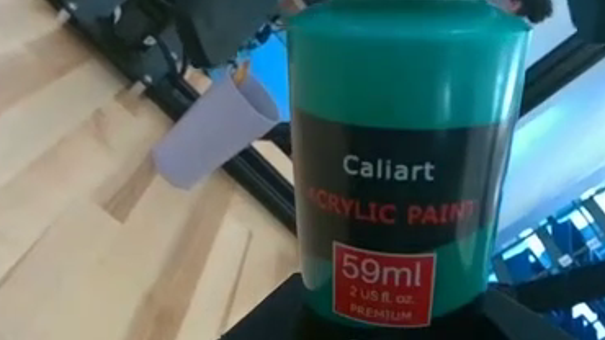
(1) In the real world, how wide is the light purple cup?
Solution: 6.4 centimeters
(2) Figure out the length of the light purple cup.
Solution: 14.4 centimeters
